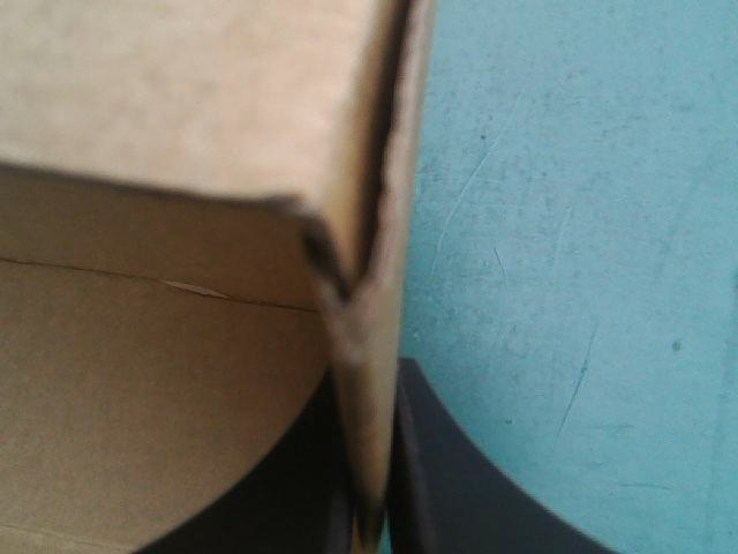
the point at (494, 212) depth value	24.6 cm.
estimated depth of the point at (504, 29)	26.2 cm.
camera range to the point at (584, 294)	23.6 cm.
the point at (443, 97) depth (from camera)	25.8 cm.
